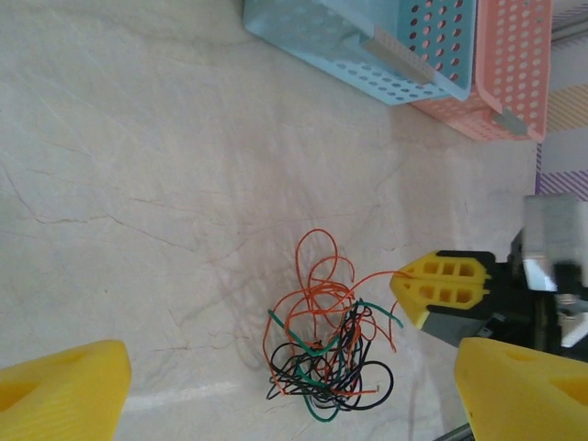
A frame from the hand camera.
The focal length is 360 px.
Tell me whether the spot at [64, 102] is closer to the camera than the spot at [558, 396]. -> No
Camera-to-spot at [555, 58] range? Measure in m. -> 0.753 m
Please tell me whether the spot at [381, 181] or the spot at [253, 175] is farther from the camera. -> The spot at [381, 181]
Estimate the camera's range to the spot at [319, 397]. Measure in m. -> 0.313 m
Please compute the straight-line distance between the spot at [555, 58] and the spot at [114, 39]. Measure in m. -> 0.889 m
Please verify whether the lens is less than 0.5 m from the spot at [114, 39]. -> Yes
